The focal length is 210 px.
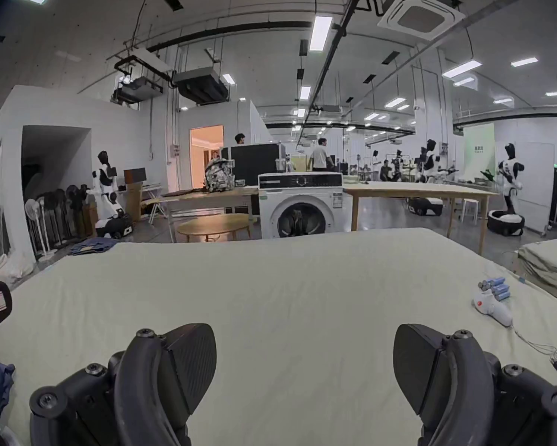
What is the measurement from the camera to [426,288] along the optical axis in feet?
1.542

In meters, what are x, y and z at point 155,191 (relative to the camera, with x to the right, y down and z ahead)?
(-3.375, -0.864, 5.182)

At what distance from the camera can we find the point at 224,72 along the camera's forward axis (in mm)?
6861

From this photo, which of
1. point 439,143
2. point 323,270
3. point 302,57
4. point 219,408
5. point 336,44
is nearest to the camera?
point 219,408

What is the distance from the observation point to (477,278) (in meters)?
0.450

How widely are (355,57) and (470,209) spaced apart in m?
6.632

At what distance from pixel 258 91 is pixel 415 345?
9.640m

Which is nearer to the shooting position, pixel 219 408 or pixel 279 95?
pixel 219 408

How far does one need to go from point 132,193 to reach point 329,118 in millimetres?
7451

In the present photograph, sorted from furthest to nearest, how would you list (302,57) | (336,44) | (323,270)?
(302,57), (336,44), (323,270)

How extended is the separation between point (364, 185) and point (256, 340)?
1507 mm

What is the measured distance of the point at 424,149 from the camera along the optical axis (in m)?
4.243

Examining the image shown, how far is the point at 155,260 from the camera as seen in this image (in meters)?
0.786

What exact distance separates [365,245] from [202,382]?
2.734 ft

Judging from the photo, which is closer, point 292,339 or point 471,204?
point 292,339

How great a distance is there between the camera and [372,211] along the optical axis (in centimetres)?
426.4

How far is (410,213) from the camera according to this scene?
13.032ft

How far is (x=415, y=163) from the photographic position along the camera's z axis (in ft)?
14.863

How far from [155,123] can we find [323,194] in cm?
610.6

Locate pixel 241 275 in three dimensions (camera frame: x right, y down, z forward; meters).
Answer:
(-0.119, 0.166, 0.654)

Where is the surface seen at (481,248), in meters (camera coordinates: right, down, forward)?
(2.177, 0.259, 1.551)

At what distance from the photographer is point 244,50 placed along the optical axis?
5.607m

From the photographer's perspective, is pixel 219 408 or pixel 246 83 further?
pixel 246 83
